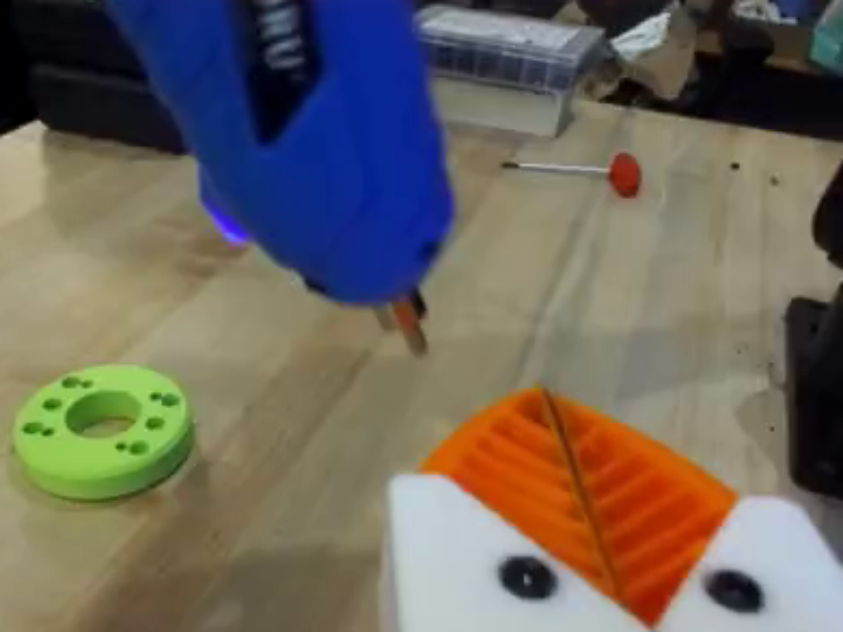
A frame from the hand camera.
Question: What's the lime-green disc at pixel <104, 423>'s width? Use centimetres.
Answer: 8cm

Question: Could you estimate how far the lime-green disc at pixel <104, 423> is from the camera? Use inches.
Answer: 17in

